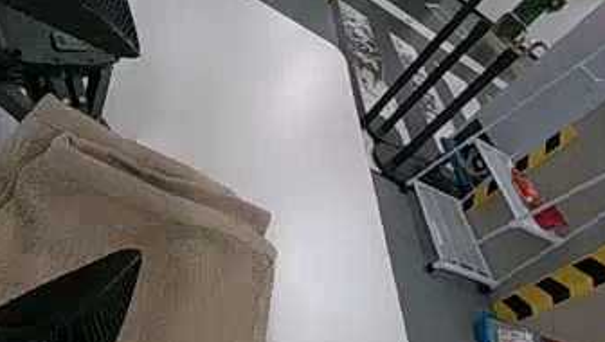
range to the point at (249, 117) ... 0.467 m
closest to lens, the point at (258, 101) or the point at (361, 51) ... the point at (258, 101)
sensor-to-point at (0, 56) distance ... 0.222 m
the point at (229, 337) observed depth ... 0.266 m
